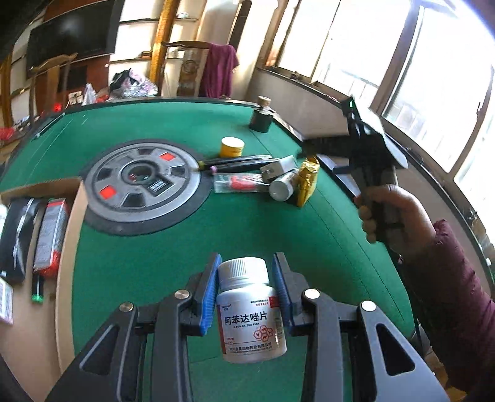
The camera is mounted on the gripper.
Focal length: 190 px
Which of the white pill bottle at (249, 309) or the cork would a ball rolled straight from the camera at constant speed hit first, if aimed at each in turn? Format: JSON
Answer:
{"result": "the white pill bottle"}
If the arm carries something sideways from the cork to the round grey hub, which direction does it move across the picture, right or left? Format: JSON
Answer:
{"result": "left"}
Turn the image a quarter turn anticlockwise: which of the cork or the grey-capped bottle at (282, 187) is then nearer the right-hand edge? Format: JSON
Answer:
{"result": "the grey-capped bottle"}
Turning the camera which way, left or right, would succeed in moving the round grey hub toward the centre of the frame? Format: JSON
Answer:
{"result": "left"}
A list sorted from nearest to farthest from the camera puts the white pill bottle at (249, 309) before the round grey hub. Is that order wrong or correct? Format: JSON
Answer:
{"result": "correct"}
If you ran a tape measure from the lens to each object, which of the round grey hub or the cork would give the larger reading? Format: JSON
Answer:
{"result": "the cork"}
